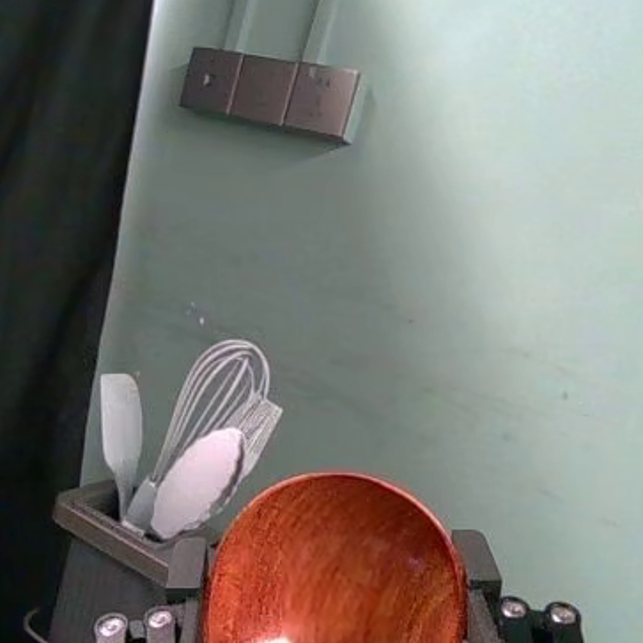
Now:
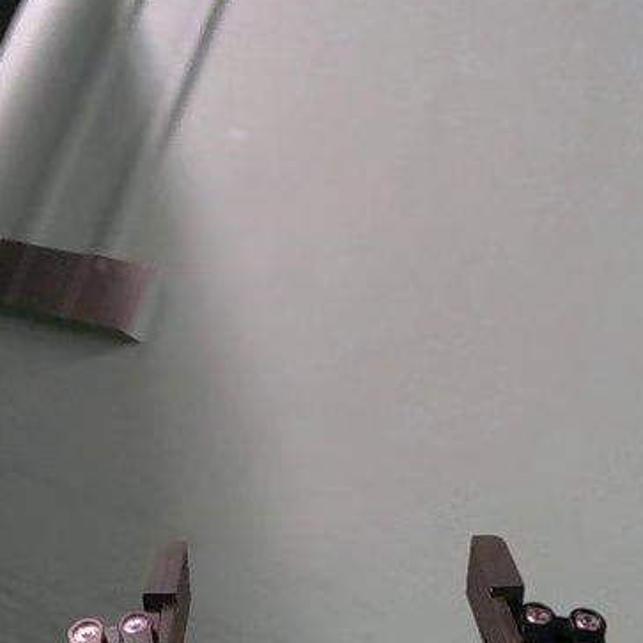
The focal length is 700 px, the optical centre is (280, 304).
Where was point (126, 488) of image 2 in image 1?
[348, 273]
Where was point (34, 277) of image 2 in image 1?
[249, 86]
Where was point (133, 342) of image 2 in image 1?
[345, 144]
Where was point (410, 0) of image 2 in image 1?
out of view
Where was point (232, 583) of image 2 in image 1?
[446, 351]
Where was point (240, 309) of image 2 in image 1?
[446, 109]
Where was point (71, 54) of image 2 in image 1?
out of view
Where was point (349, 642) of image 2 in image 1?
[548, 398]
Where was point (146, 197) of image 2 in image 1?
out of view
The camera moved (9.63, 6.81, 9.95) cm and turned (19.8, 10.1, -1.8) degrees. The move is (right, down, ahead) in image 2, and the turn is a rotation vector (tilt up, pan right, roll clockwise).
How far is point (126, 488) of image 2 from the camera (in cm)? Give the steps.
In image 1: (348, 273)
Lens distortion: small
Corrected for the turn = (348, 273) rotated by (-19.8, -10.1, 1.8) degrees = (220, 522)
Disparity in x = 220 − 126 = 94 px
Pixels from centre = 220 − 280 = -60 px
Depth = (focal length × move right − pixels from centre × move ahead) ÷ disparity = (700 × 9.63 − (-60) × 9.95) ÷ 94 = (6741 − (-597)) ÷ 94 = 7338 ÷ 94 = 78.1 cm
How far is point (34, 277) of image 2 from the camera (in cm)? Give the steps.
In image 1: (249, 86)
Lens distortion: small
Corrected for the turn = (249, 86) rotated by (-19.8, -10.1, 1.8) degrees = (129, 330)
Disparity in x = 129 − 34 = 95 px
Pixels from centre = 129 − 280 = -151 px
Depth = (focal length × move right − pixels from centre × move ahead) ÷ disparity = (700 × 9.63 − (-151) × 9.95) ÷ 95 = (6741 − (-1502.45)) ÷ 95 = 8243.45 ÷ 95 = 86.8 cm
